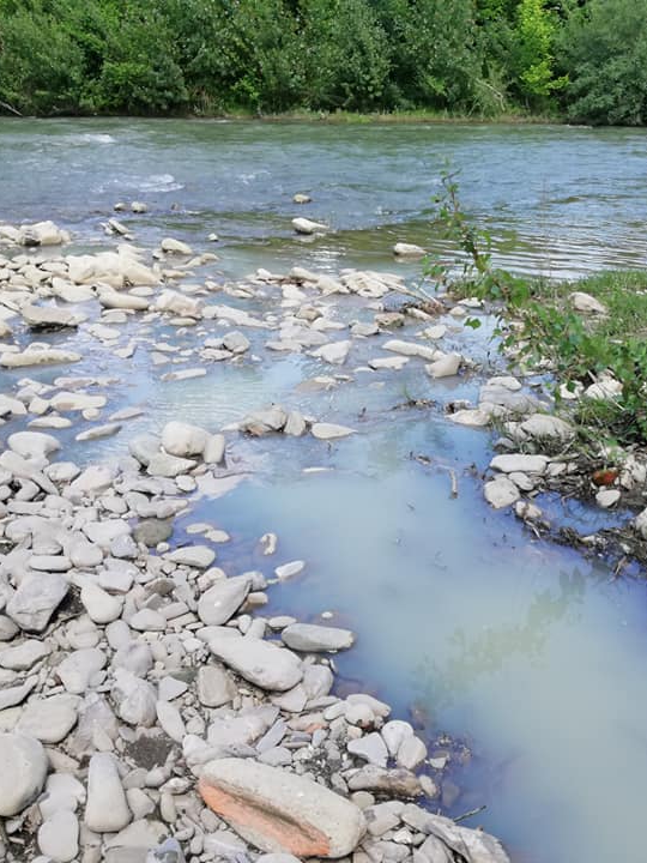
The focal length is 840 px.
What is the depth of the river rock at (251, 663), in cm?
285.2
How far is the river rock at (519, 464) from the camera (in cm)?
427.0
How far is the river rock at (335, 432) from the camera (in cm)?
465.4
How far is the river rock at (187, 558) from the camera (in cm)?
346.3
